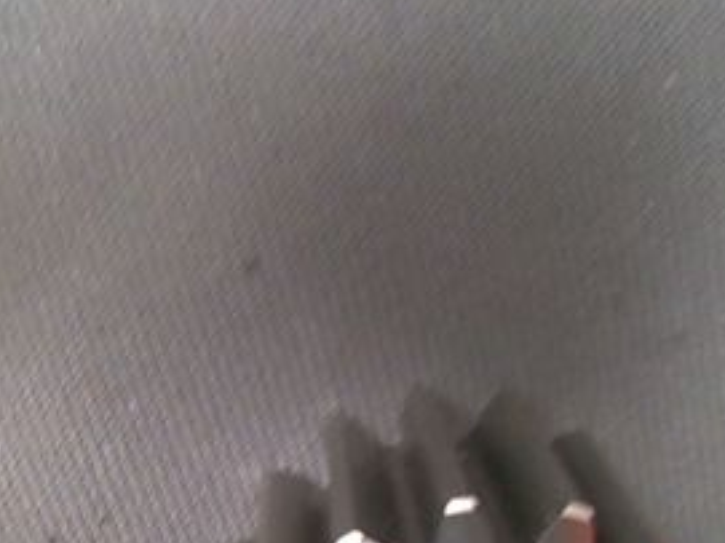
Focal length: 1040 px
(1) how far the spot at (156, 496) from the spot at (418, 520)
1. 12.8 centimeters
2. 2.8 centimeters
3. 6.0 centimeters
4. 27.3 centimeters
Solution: 2
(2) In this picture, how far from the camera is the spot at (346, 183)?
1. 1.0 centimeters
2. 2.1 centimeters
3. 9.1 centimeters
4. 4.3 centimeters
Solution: 3
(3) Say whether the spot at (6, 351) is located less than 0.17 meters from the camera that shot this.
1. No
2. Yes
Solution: 2
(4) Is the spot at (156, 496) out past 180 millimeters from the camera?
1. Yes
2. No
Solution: 2
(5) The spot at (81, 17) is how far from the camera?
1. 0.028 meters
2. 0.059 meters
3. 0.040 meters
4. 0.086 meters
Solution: 4
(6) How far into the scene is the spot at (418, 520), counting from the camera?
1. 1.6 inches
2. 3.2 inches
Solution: 2
